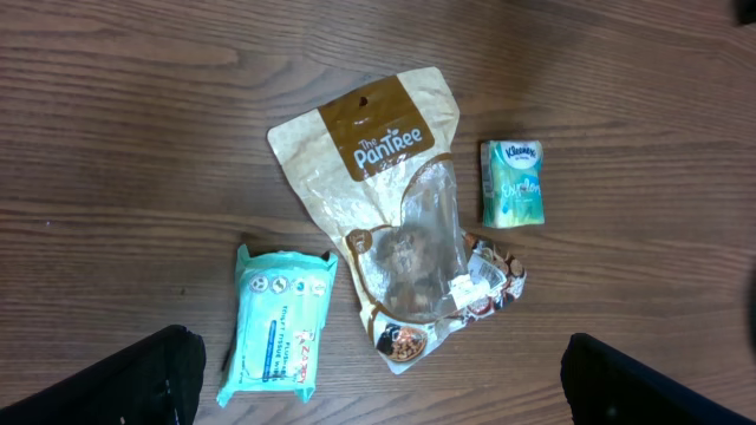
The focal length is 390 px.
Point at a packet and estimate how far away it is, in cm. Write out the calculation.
Pixel: (285, 279)
Edges: (268, 389), (288, 252)
Apparent size = √((288 − 268)² + (389 − 252)²) = 138 px
True size ≈ 10.7 cm
Depth = focal length × true size ÷ apparent size = 390 × 10.7 ÷ 138 = 30.2 cm
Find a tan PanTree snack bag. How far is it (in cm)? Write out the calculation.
Pixel: (360, 151)
Edges: (348, 93), (457, 311)
Apparent size = √((457 − 348)² + (311 − 93)²) = 244 px
True size ≈ 19.2 cm
Depth = focal length × true size ÷ apparent size = 390 × 19.2 ÷ 244 = 30.7 cm
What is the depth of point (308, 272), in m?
0.301
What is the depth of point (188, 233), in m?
0.289
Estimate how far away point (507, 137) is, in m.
0.353
